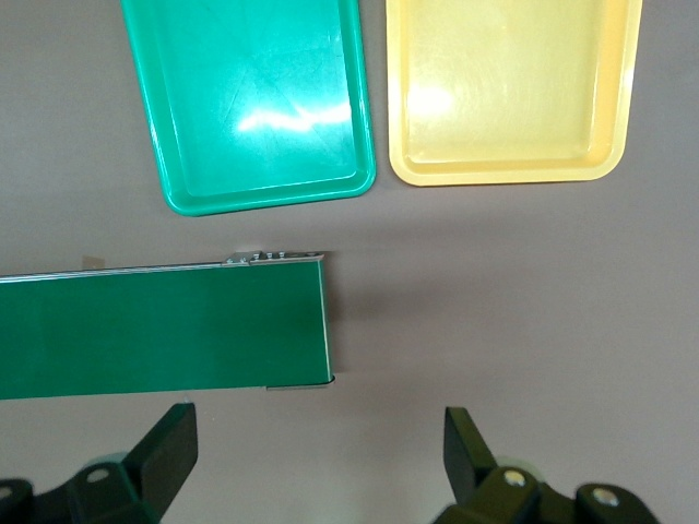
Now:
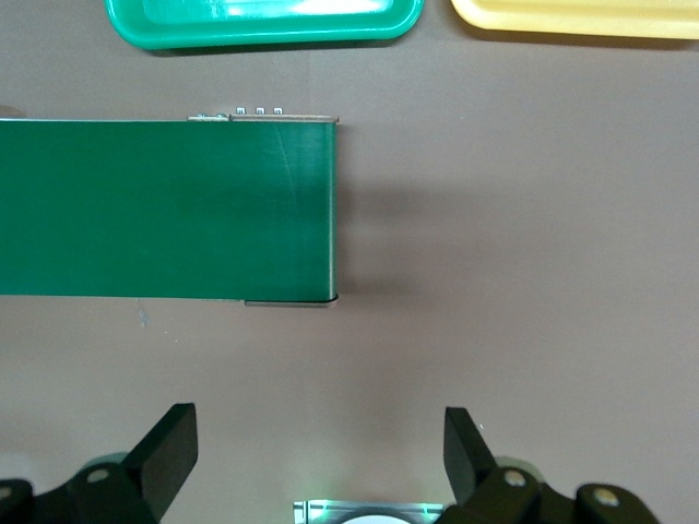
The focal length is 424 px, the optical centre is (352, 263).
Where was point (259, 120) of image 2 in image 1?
[268, 263]
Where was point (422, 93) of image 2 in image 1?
[383, 227]
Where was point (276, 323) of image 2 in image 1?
[290, 400]
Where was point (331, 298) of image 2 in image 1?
[329, 380]
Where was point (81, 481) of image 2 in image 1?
on the gripper
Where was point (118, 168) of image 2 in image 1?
[174, 301]
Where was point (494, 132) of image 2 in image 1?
[438, 249]
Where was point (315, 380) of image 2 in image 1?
[323, 444]
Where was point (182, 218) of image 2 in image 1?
[219, 332]
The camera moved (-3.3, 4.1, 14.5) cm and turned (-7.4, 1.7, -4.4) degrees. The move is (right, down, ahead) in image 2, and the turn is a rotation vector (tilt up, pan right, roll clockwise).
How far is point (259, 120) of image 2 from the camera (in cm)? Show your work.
Match in image 1: (268, 263)
Lens distortion: small
With the camera's turn undone = (268, 263) rotated by (7.4, -1.7, 4.4) degrees = (256, 201)
Shift in y = 201 - 120 = 81 px
Pixels from centre = 201 - 263 = -62 px
Depth = (focal length * move down - pixels from centre * move ahead) / shift = (424 * 4.1 - (-62) * 14.5) / 81 = (1738.4 - (-899)) / 81 = 2637.4 / 81 = 32.6 cm
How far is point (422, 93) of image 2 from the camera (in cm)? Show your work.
Match in image 1: (383, 227)
Lens distortion: small
With the camera's turn undone = (383, 227) rotated by (7.4, -1.7, 4.4) degrees = (376, 173)
Shift in y = 173 - 93 = 80 px
Pixels from centre = 173 - 263 = -90 px
Depth = (focal length * move down - pixels from centre * move ahead) / shift = (424 * 4.1 - (-90) * 14.5) / 80 = (1738.4 - (-1305)) / 80 = 3043.4 / 80 = 38.0 cm
